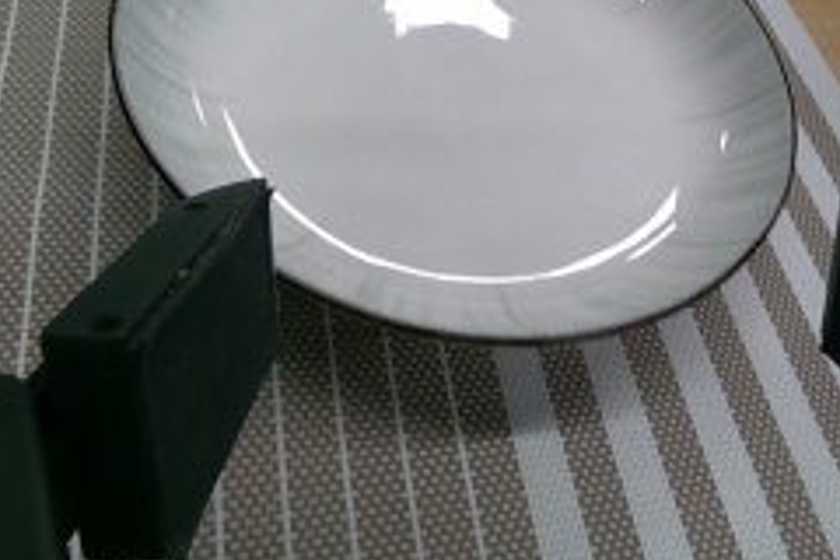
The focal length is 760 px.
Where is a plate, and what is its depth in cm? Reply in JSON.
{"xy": [453, 78], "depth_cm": 23.1}
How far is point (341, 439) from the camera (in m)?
0.16
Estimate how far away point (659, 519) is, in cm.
16.7
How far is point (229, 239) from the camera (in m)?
0.08
